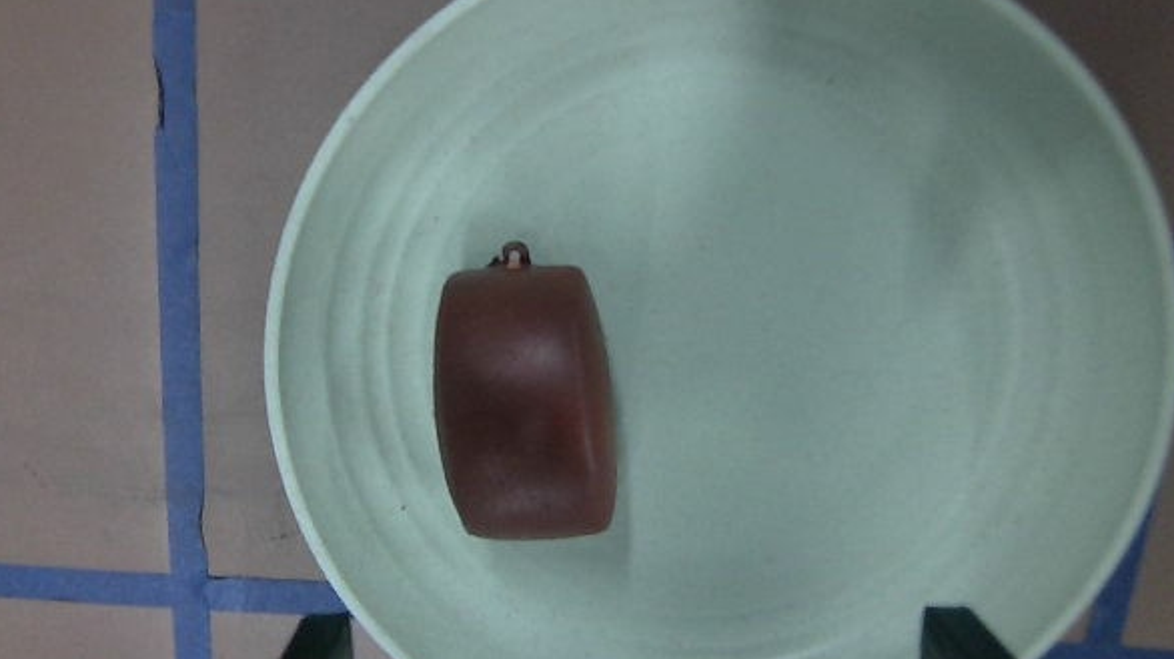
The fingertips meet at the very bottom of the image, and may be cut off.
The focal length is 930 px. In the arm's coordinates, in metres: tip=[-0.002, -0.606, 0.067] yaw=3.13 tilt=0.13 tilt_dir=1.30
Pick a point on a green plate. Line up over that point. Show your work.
Green plate: pixel (858, 215)
Going straight down, the gripper lands at: (621, 514)
Error right in the picture ≈ 0.055 m
Error up in the picture ≈ 0.063 m
Picture right, in the arm's axes = (cos(yaw), sin(yaw)) = (cos(3.13), sin(3.13)) = (-1.000, 0.012)
Picture up, in the arm's axes = (-sin(yaw), cos(yaw)) = (-0.012, -1.000)
Move = error right * picture right + error up * picture up = 0.055 * (-1.000, 0.012) + 0.063 * (-0.012, -1.000) = (-0.056, -0.062) m
Goal = tip + move = (-0.002, -0.606) + (-0.056, -0.062) = (-0.058, -0.668) m
Distance to move = sqrt((-0.056)^2 + (-0.062)^2) = 0.084 m
Lined up before the move (within 0.02 m)? 0.084 >= 0.02, so no
